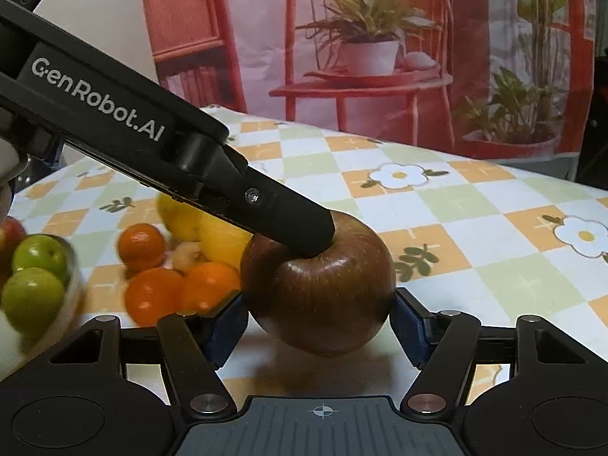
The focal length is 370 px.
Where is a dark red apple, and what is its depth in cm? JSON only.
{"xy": [329, 303], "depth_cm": 11.5}
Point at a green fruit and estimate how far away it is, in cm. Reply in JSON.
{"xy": [42, 252], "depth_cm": 20.8}
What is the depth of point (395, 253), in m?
0.24
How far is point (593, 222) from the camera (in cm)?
23.9
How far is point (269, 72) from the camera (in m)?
0.82
